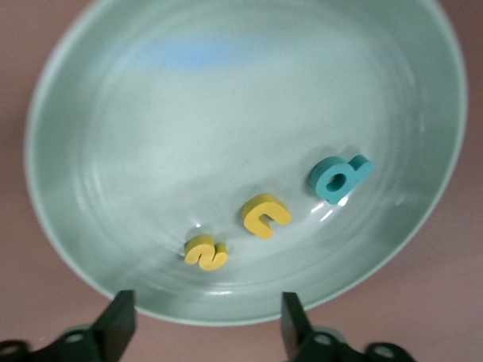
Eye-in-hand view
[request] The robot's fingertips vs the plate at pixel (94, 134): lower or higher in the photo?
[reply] lower
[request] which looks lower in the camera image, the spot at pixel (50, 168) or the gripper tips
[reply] the gripper tips
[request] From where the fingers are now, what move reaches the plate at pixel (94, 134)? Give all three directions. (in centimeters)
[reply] left: 4.9 cm, up: 8.8 cm, back: 1.9 cm
